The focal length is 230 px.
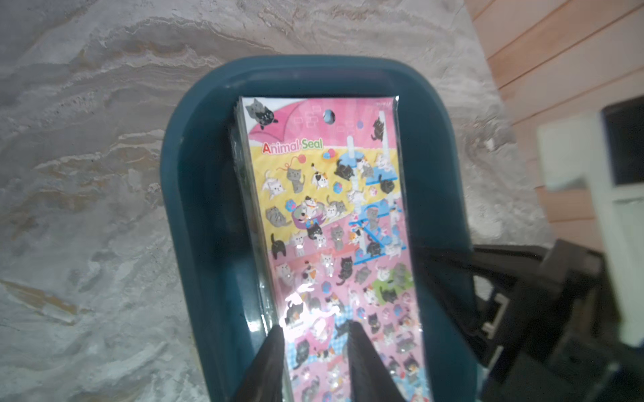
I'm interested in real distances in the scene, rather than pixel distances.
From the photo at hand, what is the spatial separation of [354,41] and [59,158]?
11.95 inches

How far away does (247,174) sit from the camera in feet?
0.38

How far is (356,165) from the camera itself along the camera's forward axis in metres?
0.14

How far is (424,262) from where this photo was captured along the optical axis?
0.551 feet

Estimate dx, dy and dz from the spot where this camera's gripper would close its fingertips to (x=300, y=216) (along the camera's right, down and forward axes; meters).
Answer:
(-0.009, -0.045, 0.028)

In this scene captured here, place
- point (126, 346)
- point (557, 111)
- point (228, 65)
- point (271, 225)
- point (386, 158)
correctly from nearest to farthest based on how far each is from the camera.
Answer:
point (228, 65)
point (271, 225)
point (386, 158)
point (126, 346)
point (557, 111)

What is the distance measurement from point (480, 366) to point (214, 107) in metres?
0.20

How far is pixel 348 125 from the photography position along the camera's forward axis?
13.2 centimetres

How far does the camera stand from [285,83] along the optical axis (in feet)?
0.36

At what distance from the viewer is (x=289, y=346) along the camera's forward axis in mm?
122

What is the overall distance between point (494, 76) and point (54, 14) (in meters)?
0.57

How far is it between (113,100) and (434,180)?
255 millimetres

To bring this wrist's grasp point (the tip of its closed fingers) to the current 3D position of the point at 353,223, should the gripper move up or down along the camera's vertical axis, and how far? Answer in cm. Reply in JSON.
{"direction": "up", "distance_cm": 4.0}

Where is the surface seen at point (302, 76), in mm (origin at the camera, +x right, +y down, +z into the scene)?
(-7, -58, 109)

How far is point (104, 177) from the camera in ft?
0.57

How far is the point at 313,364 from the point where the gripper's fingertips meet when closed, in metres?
0.05

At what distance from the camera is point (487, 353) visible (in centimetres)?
13.1

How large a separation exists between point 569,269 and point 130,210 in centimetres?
28.7

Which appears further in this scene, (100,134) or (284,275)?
(100,134)

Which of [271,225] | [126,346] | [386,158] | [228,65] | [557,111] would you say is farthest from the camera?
[557,111]

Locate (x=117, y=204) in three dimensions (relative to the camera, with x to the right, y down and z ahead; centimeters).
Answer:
(-15.5, 0.0, 17.6)

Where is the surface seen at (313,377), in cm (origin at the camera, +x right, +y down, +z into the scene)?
(-0.2, 9.2, 12.8)

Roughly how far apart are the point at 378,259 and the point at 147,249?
178 millimetres

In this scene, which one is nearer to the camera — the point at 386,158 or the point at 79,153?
the point at 386,158

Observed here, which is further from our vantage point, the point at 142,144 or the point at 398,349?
the point at 142,144

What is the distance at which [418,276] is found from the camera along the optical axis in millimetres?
171

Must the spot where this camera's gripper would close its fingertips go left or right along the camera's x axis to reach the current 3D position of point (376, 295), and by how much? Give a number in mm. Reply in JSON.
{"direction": "right", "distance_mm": 38}
